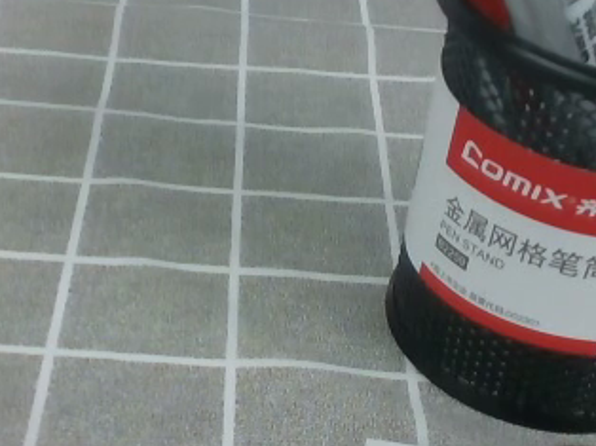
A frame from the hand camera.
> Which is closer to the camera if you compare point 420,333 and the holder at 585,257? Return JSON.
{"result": "holder at 585,257"}
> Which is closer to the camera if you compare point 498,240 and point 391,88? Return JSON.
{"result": "point 498,240"}
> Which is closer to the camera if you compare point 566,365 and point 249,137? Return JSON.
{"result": "point 566,365"}
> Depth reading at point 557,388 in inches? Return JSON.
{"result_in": 11.6}
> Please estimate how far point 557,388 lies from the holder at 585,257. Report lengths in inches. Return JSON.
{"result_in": 1.6}
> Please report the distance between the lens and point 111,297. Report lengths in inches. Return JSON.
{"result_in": 12.9}
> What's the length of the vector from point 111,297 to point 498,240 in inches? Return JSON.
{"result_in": 4.5}
